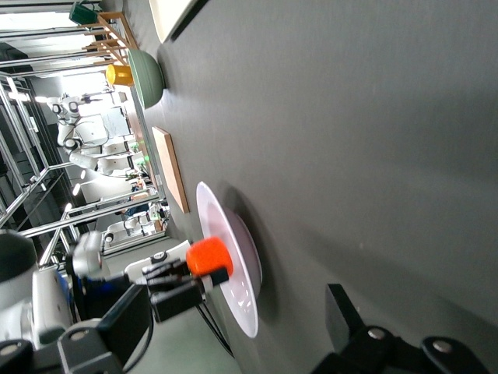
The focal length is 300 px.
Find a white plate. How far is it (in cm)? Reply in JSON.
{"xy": [237, 290], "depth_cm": 45.4}
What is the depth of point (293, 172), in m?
0.238
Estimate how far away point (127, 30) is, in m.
1.037
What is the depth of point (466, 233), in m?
0.119
